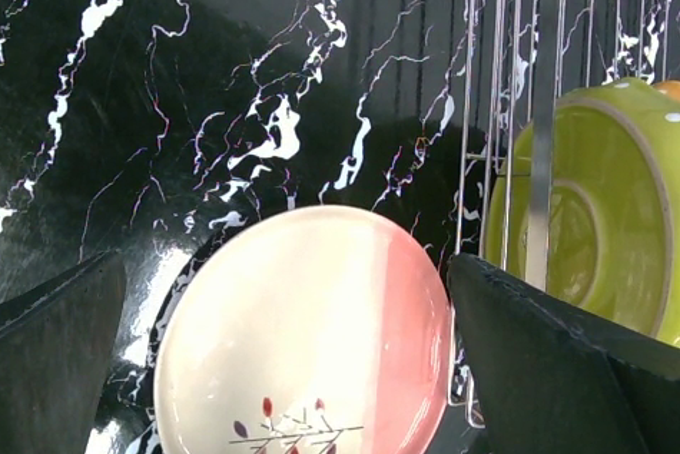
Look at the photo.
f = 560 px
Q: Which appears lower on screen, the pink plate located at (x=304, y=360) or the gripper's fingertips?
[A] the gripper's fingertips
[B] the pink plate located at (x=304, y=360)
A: B
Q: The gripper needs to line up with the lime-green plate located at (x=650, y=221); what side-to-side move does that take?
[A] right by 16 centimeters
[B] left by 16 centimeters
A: A
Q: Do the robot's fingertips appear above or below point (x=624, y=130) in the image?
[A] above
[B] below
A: B
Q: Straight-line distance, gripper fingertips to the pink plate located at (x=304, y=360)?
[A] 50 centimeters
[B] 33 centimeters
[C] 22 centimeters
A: C
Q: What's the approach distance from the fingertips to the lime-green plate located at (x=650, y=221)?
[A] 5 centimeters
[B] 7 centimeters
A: B
